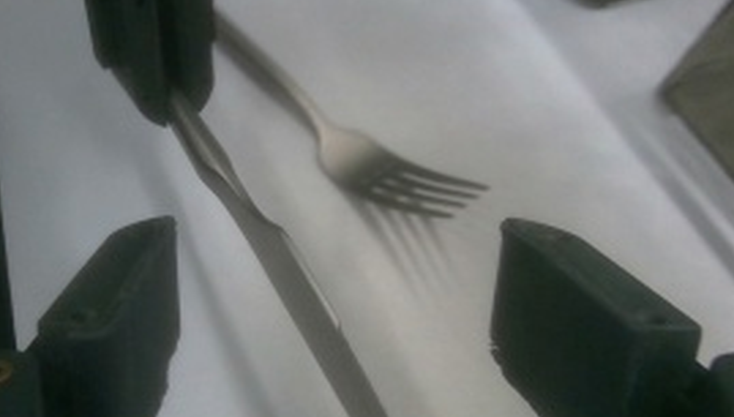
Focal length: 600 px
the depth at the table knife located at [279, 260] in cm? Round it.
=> 19 cm
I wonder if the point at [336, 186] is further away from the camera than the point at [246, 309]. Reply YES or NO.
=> YES
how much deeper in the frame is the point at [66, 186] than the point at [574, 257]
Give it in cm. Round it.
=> 10 cm
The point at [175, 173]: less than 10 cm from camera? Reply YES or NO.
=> NO
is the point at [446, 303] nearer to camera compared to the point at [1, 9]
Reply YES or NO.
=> YES
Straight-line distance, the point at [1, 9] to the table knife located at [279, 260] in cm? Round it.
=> 16 cm
